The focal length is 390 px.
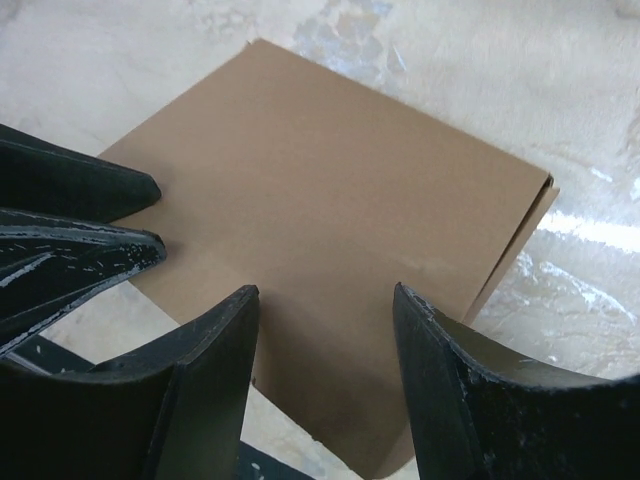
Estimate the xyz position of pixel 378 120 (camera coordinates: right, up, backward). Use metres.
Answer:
(0.026, 0.066, -0.206)

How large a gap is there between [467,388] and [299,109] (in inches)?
6.95

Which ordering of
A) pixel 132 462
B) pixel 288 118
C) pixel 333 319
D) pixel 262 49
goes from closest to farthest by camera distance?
pixel 132 462 < pixel 333 319 < pixel 288 118 < pixel 262 49

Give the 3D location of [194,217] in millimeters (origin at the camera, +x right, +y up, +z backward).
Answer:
(-62, 13, -181)

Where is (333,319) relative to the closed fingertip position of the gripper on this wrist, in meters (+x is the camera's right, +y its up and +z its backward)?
(0.004, -0.011, -0.005)

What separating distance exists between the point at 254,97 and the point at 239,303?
139mm

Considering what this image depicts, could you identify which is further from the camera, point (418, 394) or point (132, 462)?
point (418, 394)

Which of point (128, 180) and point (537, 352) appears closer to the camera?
point (128, 180)

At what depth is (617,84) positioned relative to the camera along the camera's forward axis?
20.6 centimetres

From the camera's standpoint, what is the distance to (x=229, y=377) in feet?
0.346

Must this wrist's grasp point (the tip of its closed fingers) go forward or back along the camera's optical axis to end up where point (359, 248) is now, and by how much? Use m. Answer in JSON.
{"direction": "forward", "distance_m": 0.019}

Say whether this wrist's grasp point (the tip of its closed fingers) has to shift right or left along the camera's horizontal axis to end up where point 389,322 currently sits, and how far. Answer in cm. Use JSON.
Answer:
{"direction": "right", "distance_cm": 2.5}

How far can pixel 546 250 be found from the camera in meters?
0.214

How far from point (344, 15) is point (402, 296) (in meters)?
0.217

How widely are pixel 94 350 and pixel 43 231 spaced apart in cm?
24.5

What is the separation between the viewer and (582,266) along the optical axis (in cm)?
20.8

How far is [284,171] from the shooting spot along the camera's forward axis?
190 mm

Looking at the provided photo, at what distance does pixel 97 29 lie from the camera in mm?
347

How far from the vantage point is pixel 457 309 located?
0.154 m

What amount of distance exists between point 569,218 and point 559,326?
0.059m

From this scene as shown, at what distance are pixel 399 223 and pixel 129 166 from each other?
13.8 cm

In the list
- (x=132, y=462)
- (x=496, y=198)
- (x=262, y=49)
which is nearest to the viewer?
(x=132, y=462)

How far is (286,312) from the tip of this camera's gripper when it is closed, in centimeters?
1.9

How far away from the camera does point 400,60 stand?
0.248 m

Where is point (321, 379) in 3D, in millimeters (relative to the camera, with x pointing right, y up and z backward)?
(-2, -49, -146)

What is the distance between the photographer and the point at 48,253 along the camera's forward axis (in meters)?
0.133

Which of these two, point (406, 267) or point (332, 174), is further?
point (332, 174)
